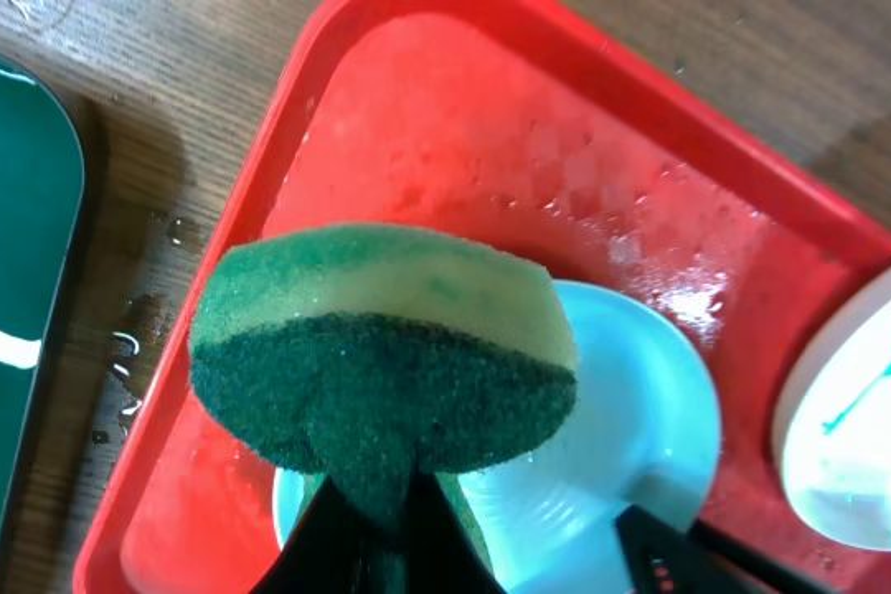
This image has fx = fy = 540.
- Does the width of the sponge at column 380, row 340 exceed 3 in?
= No.
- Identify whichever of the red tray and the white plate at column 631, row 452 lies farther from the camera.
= white plate
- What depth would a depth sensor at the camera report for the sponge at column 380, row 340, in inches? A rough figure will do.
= 3
